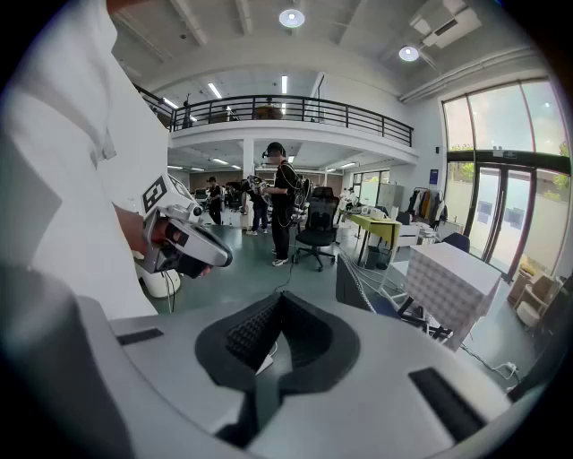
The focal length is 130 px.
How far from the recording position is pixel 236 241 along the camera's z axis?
281.1 centimetres

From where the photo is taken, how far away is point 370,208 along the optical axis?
6.961 feet

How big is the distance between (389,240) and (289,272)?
69.02 inches

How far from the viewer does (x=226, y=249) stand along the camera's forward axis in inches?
7.07

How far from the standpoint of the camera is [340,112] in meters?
3.071

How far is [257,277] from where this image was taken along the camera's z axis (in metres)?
1.723

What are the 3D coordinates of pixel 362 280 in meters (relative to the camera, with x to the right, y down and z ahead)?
(1.044, 0.712, 1.634)

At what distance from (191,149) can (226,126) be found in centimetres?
217.6

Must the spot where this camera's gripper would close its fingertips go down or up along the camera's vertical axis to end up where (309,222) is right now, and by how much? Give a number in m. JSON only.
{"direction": "up", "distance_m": 0.134}

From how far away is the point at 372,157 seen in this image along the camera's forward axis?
4.405 metres

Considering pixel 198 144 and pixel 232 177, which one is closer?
pixel 198 144

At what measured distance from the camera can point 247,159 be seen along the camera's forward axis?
3.257 metres

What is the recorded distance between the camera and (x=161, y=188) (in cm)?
15.5

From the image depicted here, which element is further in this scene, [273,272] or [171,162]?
[171,162]

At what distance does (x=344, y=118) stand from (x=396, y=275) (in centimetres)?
414.7

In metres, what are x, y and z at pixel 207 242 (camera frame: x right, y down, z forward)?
(-0.100, 0.019, 0.160)

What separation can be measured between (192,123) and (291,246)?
4.748 metres

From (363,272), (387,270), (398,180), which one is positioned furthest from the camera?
(398,180)

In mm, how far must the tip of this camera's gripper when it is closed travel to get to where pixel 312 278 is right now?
1785

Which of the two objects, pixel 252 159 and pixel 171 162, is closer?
pixel 252 159

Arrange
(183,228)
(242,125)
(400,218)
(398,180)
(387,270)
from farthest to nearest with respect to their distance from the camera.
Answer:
1. (398,180)
2. (242,125)
3. (400,218)
4. (387,270)
5. (183,228)

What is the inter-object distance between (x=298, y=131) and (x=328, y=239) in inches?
113.36

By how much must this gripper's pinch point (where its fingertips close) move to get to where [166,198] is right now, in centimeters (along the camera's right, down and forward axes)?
(-16.3, -9.5, 4.9)

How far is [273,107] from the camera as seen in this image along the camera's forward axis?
311.9 cm

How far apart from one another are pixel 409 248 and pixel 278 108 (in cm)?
504.0

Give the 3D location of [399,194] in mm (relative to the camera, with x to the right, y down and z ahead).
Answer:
(4168, -1222, 4010)

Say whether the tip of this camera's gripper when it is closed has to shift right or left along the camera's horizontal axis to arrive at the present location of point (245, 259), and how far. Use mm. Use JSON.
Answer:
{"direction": "left", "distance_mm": 634}
